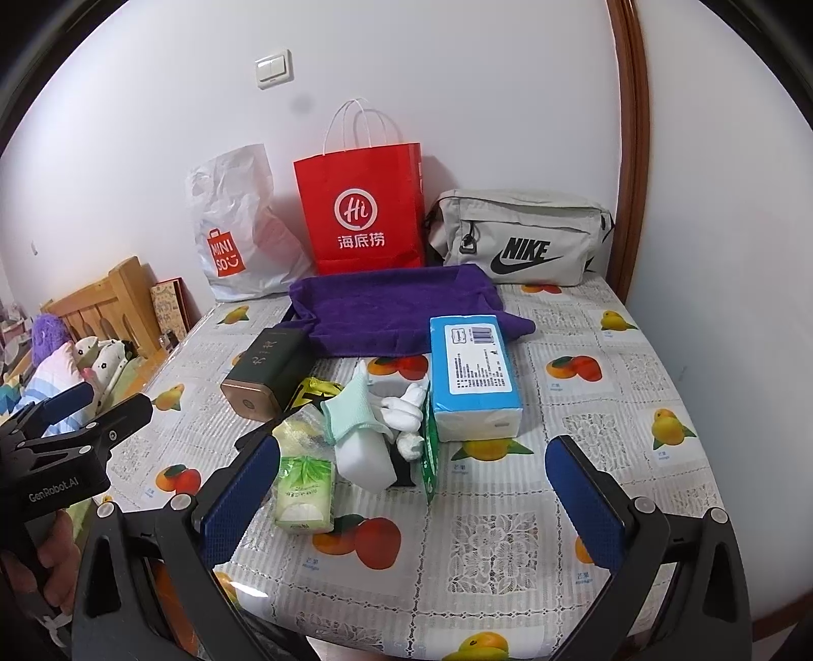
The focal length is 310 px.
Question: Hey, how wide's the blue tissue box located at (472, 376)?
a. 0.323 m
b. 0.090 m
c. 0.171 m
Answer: b

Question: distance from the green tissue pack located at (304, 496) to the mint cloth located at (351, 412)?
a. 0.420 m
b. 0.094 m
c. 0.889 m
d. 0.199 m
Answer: b

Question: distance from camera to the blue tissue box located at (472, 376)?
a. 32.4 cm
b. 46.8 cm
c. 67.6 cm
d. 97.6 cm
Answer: a

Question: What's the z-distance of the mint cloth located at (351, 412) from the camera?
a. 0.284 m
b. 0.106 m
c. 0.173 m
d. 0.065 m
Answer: a

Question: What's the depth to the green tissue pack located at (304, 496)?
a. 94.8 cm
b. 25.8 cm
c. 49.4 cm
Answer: b

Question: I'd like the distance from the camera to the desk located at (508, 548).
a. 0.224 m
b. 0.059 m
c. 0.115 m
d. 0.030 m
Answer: a

